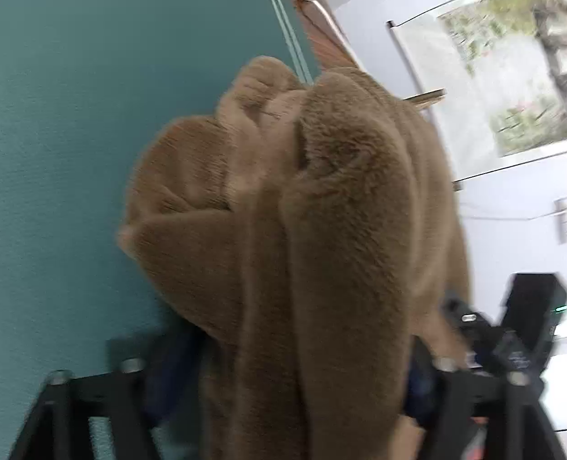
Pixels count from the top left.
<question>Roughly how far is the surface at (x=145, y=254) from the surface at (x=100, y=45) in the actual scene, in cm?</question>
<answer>13.5 centimeters.</answer>
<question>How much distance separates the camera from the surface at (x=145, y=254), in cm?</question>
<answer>9.7 centimeters.</answer>
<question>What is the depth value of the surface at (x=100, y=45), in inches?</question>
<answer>4.5 inches.</answer>
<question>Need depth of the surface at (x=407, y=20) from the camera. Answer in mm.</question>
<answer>884 millimeters.</answer>
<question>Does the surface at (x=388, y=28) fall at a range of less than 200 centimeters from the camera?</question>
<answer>Yes.</answer>
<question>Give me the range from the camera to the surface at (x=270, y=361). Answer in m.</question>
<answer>0.078 meters.</answer>
